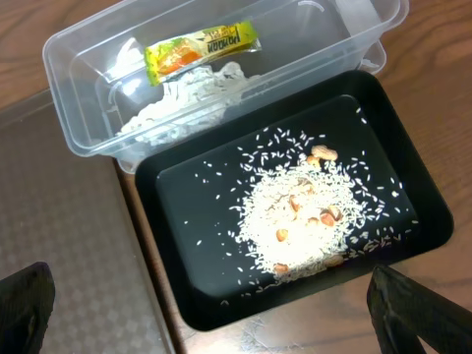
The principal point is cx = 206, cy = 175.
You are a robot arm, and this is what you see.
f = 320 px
Write the position of the snack wrapper relative to the camera as x, y, z, in millimeters, using the axes x right, y down, z forward.
(-26, -141, 366)

